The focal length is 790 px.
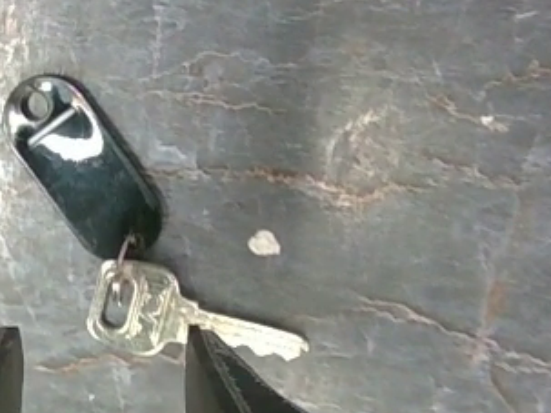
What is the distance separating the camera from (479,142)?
0.183m

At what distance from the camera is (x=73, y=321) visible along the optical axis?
0.190 m

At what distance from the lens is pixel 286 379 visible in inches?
7.69

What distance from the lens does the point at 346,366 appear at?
0.195 meters

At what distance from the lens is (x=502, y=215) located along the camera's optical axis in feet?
0.615

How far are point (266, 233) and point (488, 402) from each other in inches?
2.64

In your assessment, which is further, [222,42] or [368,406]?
[368,406]

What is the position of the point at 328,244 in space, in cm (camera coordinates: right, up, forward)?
(1.1, -0.9, 18.7)

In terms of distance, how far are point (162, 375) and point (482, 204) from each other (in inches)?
3.34

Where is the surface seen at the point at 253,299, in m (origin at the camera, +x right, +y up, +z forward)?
(-0.006, -0.022, 0.190)

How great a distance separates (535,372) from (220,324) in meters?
0.074

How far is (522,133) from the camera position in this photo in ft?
0.601

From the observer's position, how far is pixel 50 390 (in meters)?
0.194

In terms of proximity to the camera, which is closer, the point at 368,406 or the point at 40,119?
the point at 40,119

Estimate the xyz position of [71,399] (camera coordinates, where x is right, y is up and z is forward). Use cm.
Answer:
(-5.3, -5.0, 19.5)

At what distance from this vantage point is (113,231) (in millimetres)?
183

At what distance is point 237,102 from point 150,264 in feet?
0.142

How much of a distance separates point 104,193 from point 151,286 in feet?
0.083

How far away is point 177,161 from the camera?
18.2 cm

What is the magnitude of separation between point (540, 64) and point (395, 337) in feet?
0.221
